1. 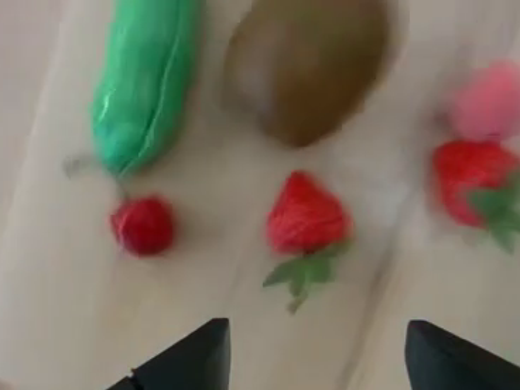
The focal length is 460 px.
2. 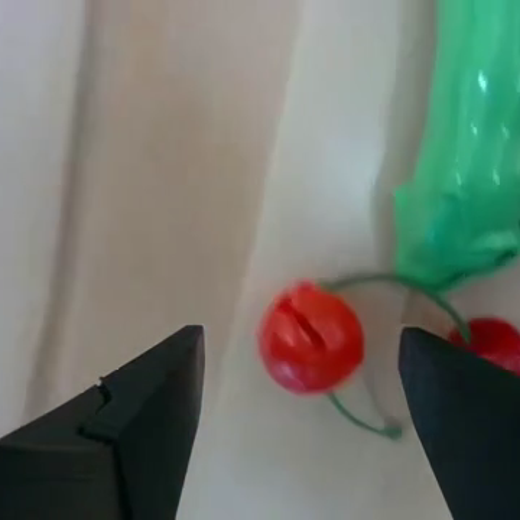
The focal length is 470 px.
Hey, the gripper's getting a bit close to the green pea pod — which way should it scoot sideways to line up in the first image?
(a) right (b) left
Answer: b
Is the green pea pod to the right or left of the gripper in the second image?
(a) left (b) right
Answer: b
